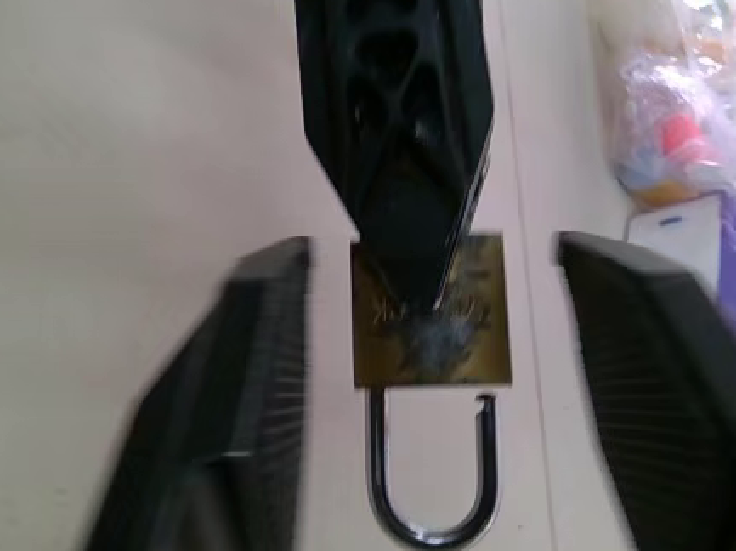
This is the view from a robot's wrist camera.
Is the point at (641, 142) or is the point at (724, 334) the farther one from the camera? the point at (641, 142)
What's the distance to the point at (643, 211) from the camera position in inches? about 16.1in
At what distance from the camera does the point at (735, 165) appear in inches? about 15.1in
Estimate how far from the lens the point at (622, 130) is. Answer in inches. about 15.7in
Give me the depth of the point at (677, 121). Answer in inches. about 15.2in
